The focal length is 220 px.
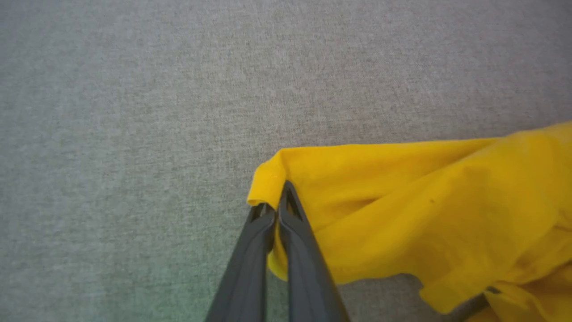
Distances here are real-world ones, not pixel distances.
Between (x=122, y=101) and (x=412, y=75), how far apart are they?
0.20m

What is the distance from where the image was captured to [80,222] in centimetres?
11.0

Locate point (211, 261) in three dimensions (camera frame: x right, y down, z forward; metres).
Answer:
(-0.035, 0.050, 0.105)

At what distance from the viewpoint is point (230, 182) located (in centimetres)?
11.9

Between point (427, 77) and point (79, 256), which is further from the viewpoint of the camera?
point (427, 77)

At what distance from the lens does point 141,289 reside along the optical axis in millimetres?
100

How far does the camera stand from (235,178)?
4.70 inches

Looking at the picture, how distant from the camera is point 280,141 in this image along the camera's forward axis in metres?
0.13

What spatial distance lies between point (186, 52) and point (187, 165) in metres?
0.09

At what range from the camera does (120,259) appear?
10.4 cm

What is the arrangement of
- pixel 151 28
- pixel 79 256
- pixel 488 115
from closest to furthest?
pixel 79 256 → pixel 488 115 → pixel 151 28

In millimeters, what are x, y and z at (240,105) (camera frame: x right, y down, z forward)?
(-27, -31, 138)

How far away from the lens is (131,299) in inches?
3.88

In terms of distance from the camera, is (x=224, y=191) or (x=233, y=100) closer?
(x=224, y=191)

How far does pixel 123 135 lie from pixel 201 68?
0.07 m

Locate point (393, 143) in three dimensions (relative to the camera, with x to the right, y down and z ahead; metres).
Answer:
(0.061, -0.007, 0.123)

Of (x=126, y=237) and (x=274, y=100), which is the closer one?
(x=126, y=237)

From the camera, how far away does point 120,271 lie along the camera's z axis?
10.2 centimetres

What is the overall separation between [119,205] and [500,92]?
0.26m

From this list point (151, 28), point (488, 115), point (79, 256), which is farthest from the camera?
point (151, 28)

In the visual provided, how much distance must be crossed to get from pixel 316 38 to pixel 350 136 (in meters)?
0.09

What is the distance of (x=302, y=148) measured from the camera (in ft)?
0.38

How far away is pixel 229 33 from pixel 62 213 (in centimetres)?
15.5
